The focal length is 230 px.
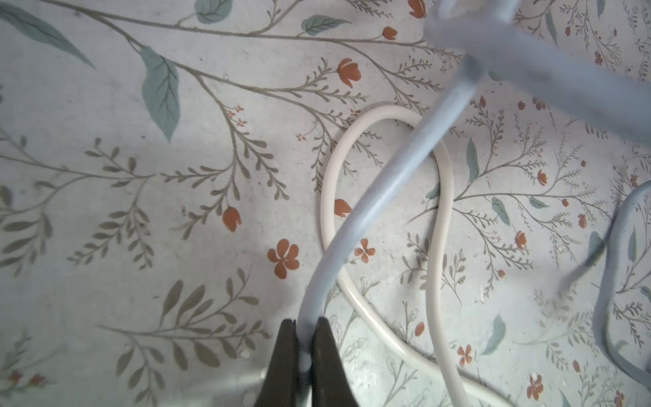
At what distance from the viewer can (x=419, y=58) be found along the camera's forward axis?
5.62 inches

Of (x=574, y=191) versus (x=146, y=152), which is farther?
(x=574, y=191)

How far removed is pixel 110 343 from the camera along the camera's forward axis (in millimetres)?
88

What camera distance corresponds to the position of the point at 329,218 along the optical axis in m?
0.114

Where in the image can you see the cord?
(388, 183)

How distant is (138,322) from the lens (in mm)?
91

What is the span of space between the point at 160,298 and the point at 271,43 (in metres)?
0.123

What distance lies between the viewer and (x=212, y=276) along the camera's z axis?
99 millimetres

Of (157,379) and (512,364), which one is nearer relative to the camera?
(157,379)

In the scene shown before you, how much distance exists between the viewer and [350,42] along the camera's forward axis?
130 mm

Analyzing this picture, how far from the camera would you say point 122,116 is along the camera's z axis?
3.77 inches

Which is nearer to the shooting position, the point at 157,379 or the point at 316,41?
the point at 157,379

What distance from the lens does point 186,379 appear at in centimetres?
9.3

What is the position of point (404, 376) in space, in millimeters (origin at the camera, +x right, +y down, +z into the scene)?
(51, 87, 121)

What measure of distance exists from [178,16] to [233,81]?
3.6cm

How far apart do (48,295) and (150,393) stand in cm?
5.2

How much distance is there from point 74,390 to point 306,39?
175 mm

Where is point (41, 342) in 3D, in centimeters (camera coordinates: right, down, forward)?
(-9.8, 4.8, 8.3)
